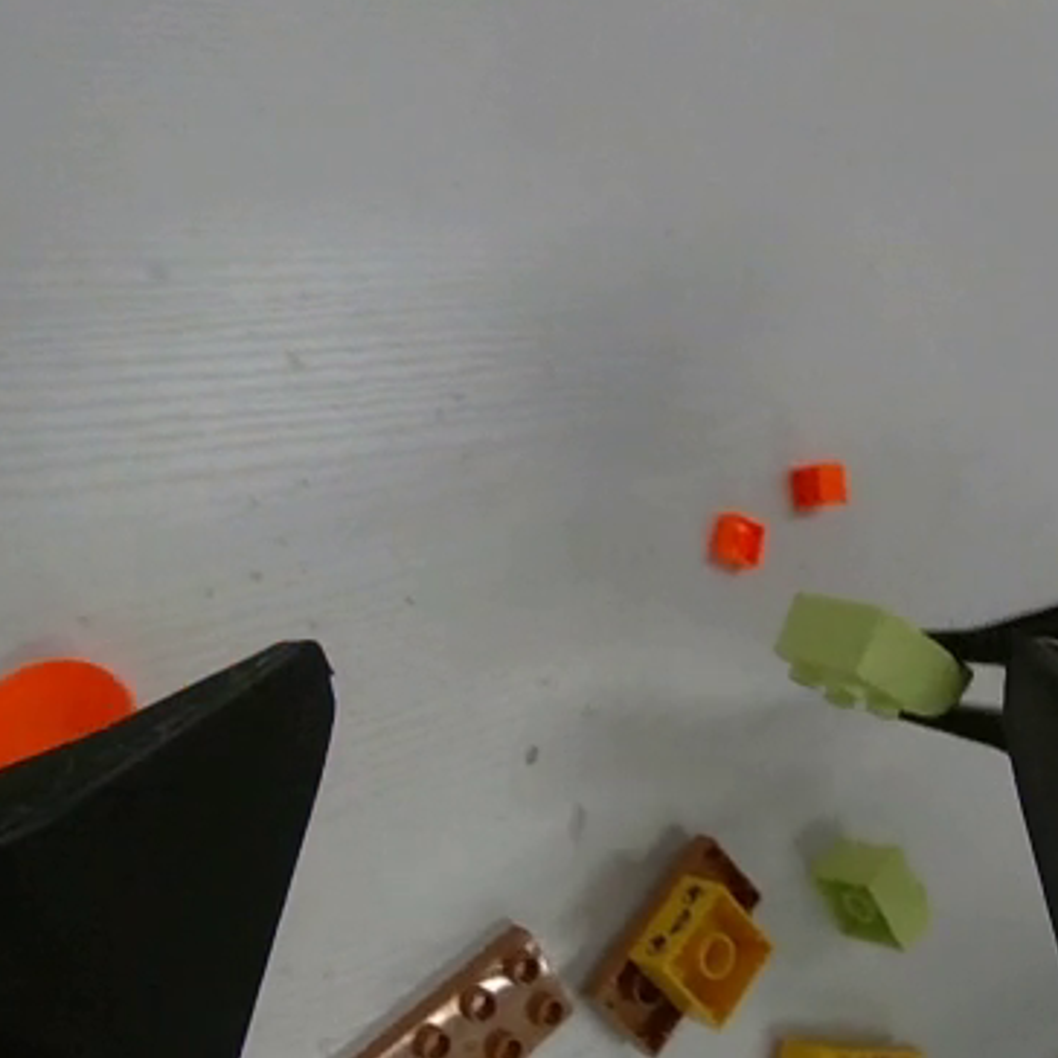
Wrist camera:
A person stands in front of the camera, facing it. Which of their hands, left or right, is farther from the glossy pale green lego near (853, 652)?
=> Right
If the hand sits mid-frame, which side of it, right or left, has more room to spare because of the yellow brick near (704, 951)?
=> Left
